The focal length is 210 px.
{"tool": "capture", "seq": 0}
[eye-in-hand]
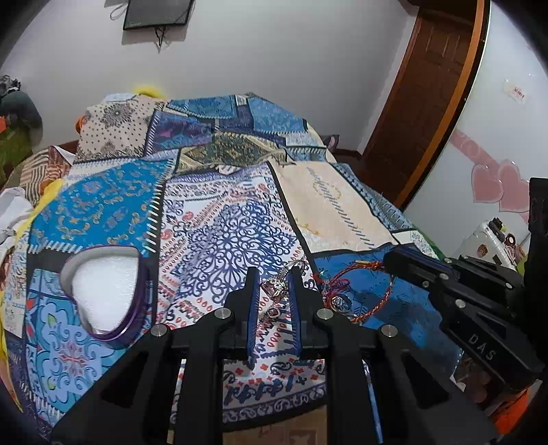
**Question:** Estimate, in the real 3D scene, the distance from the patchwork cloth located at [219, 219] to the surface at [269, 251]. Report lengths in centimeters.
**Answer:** 7.6

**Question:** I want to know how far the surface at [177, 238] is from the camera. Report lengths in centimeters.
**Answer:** 23.5

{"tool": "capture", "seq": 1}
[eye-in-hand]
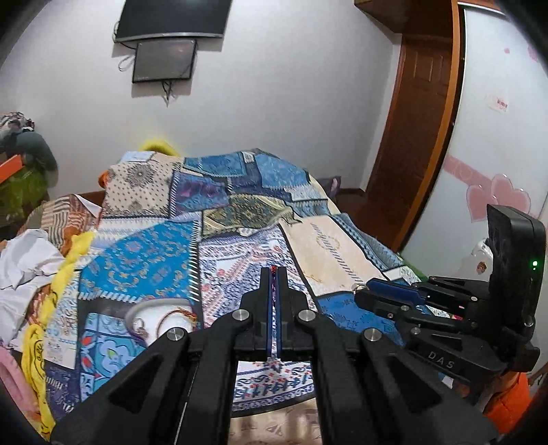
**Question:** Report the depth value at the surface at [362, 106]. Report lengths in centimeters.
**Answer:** 171.9

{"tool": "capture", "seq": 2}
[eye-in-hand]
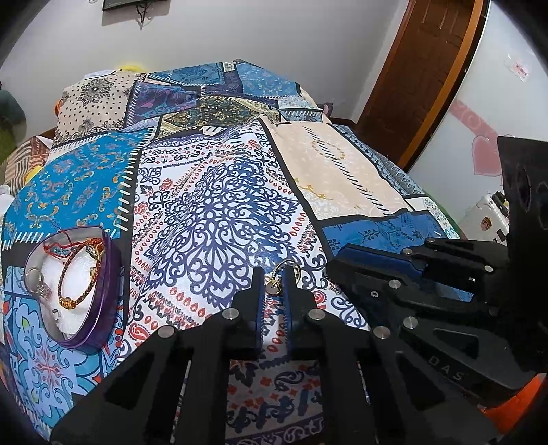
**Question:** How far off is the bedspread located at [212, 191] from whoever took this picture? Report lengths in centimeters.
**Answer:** 16.0

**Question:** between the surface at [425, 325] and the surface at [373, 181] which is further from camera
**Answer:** surface at [373, 181]

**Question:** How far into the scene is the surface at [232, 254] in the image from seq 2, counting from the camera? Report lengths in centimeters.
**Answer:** 13.1

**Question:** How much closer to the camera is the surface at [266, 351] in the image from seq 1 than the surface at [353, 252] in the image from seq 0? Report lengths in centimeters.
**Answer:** 16.4

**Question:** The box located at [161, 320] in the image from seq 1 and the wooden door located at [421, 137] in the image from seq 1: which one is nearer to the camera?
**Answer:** box

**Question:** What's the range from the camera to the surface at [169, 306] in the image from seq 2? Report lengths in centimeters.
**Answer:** 10.2

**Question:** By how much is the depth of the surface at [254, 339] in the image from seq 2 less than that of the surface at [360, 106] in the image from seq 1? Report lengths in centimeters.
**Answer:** 164.3

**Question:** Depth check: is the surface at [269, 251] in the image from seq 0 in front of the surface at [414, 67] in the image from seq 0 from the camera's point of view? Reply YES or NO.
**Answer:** YES

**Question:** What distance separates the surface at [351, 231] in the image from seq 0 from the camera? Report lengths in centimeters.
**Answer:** 27.9

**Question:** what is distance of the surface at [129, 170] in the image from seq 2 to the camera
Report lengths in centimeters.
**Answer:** 19.4

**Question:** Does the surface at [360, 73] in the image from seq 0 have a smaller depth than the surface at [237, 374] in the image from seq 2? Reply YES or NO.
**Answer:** NO

